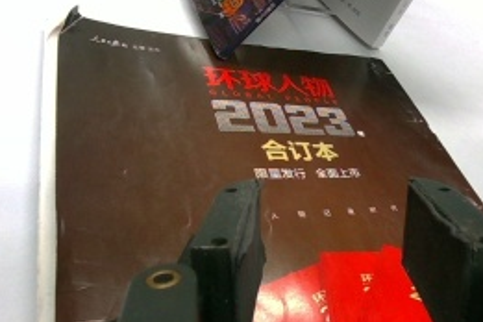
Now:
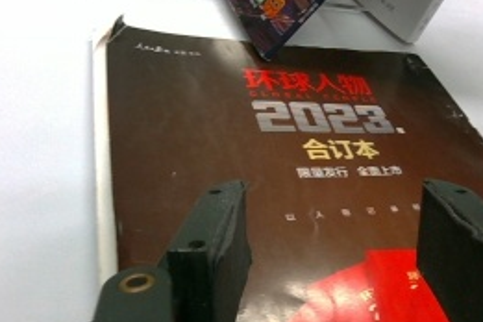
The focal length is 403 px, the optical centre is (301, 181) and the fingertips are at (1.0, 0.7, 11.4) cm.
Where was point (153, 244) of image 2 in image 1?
[98, 243]
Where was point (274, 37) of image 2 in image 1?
[231, 36]
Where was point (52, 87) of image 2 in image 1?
out of view
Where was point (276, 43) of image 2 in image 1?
[233, 41]
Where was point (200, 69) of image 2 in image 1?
[159, 65]
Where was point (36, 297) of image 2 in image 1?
out of view
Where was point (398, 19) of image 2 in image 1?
[364, 24]
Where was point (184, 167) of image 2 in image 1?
[136, 165]
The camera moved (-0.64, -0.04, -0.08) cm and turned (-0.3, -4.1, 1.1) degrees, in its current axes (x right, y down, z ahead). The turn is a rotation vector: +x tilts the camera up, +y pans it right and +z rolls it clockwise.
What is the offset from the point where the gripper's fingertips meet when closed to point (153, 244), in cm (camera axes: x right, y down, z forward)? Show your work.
In image 1: (98, 243)
Lens distortion: small
Without the rotation = (98, 243) rotated by (0.3, 4.1, -1.1) degrees = (134, 242)
Shift in x = 134 - 153 = -19 px
Pixels from centre = 134 - 301 = -167 px
Depth = (focal length · move right - pixels from centre · move ahead) / shift = (403 · (-0.64) - (-167) · (-0.08)) / (-19) = (-257.92 - 13.36) / (-19) = -271.28 / (-19) = 14.3 cm
Right of the camera = (x - centre x) · depth / focal length = (153 - 301) · 14.3 / 403 = -5.3 cm
Down from the camera = (y - centre y) · depth / focal length = (244 - 181) · 14.3 / 403 = 2.2 cm
From the fingertips = (right, down, depth) - fingertips = (-5.3, 2.2, 14.3) - (1.0, 0.7, 11.4) = (-6.3, 1.5, 2.9) cm
Between the fingers? no
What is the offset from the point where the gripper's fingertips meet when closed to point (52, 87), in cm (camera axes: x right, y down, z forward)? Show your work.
In image 1: out of view, so can't triangulate
Depth by eye ≈ 18.1 cm
Right of the camera = (x - centre x) · depth / focal length = (52 - 301) · 18.1 / 403 = -11.2 cm
Down from the camera = (y - centre y) · depth / focal length = (87 - 181) · 18.1 / 403 = -4.2 cm
From the fingertips = (right, down, depth) - fingertips = (-11.2, -4.2, 18.1) - (1.0, 0.7, 11.4) = (-12.2, -4.9, 6.7) cm
Between the fingers? no
